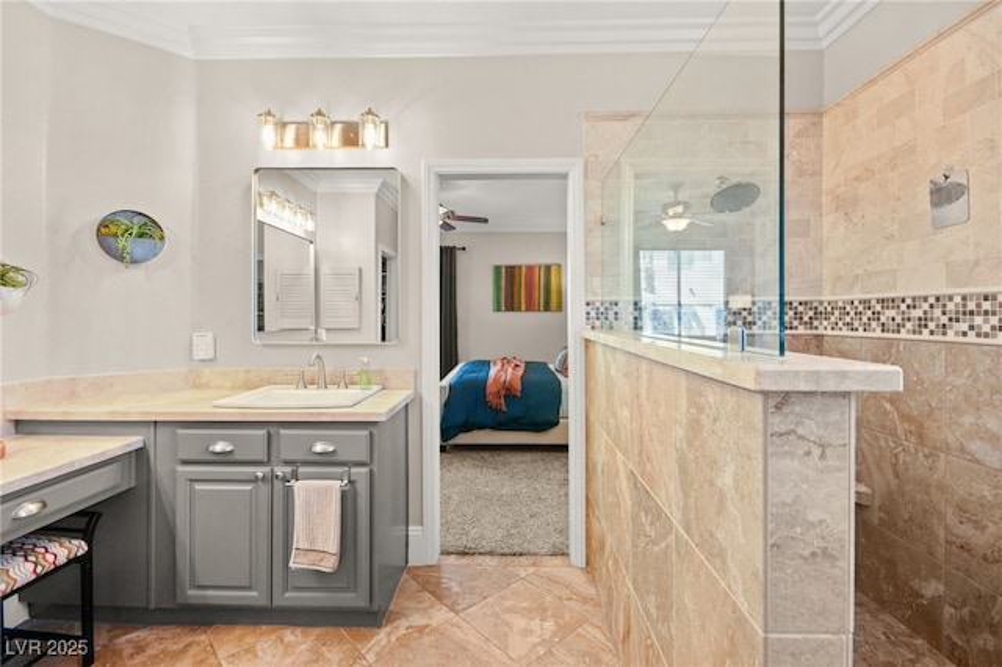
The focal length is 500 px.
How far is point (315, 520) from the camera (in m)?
1.88
